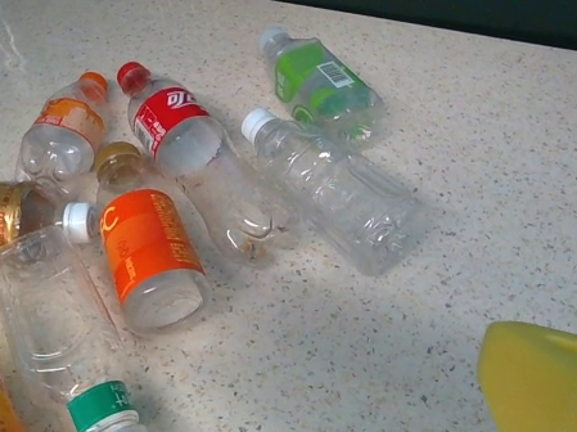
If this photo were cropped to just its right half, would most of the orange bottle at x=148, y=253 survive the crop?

no

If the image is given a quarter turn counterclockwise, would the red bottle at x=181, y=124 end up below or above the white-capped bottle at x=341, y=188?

below

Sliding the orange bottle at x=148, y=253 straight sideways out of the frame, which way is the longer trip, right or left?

right

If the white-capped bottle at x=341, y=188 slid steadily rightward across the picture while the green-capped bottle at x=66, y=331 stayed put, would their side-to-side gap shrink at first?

no

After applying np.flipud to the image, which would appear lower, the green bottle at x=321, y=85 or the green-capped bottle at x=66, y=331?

the green bottle

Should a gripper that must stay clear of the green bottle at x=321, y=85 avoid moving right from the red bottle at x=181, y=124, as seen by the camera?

yes

